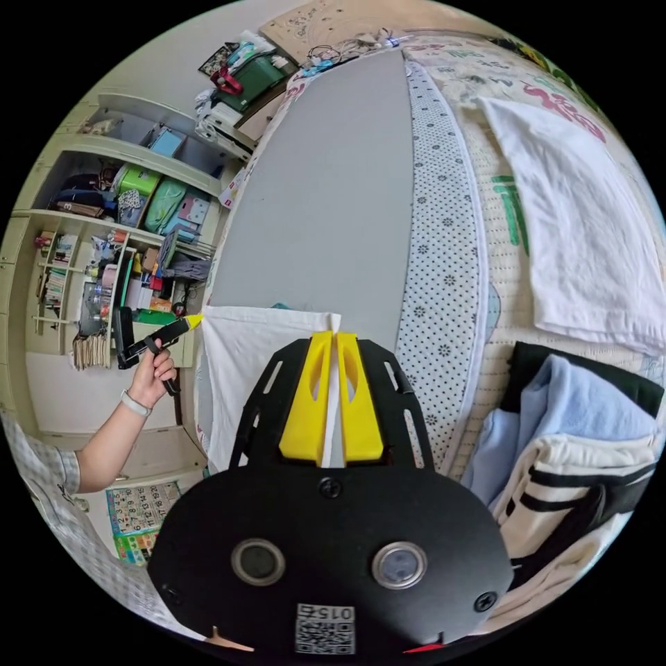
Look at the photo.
Looking at this photo, what's the depth of the spot at [401, 207]? About 312 mm.
Nearer to camera: the spot at [320, 169], or the spot at [483, 396]? The spot at [483, 396].
So how far is the spot at [160, 298] from the spot at [483, 396]? About 3817 mm.
Which is nearer to the camera, would you say: the spot at [160, 298] or the spot at [427, 278]? The spot at [427, 278].
Between the spot at [441, 408] and the spot at [184, 475], which is further from where the shot was taken? The spot at [184, 475].
Distance from the spot at [427, 278] to the spot at [441, 408]? About 208 mm.
